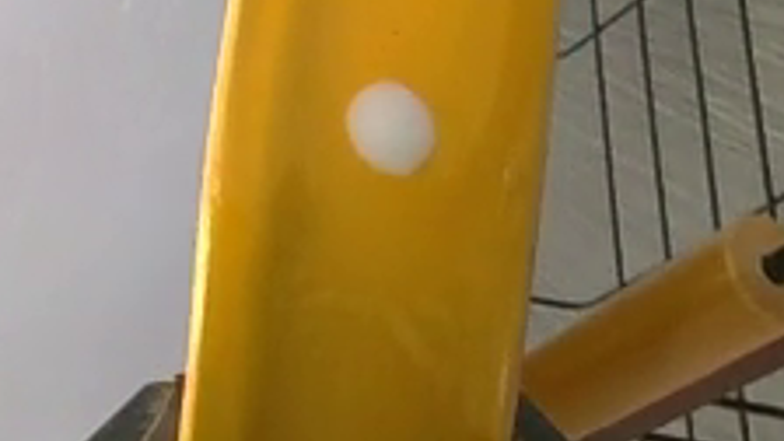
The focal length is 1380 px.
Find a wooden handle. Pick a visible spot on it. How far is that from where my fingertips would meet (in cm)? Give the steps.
Where the fingertips would meet: pixel (336, 423), depth ≈ 14.9 cm
Wooden handle: pixel (694, 313), depth ≈ 20.2 cm
Forward = object depth − fingertip depth = 20.2 − 14.9 = 5.3 cm
Right of the fingertips ≈ 5.2 cm
Down from the fingertips ≈ -1.0 cm
Total distance = √(forward² + right² + down²) = √(5.3² + 5.2² + (-1.0)²) = 7.5 cm
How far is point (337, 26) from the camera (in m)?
0.102
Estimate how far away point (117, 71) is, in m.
0.671
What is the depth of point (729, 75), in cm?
51.0
